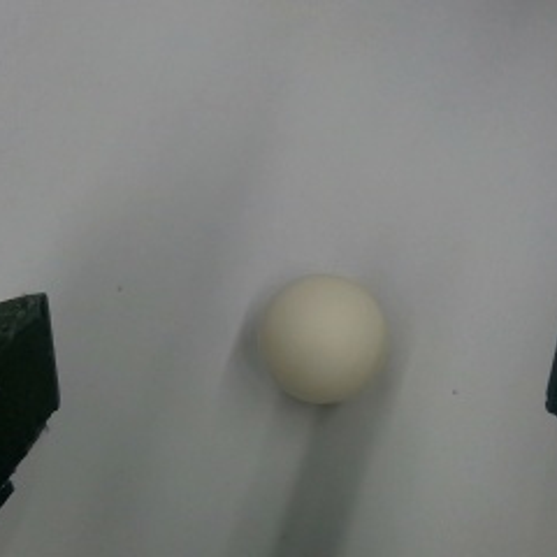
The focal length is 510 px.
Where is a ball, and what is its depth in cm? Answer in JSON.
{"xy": [321, 340], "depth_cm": 14.6}
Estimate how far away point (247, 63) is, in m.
0.226
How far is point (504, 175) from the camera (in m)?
0.195
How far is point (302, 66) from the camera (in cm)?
22.2
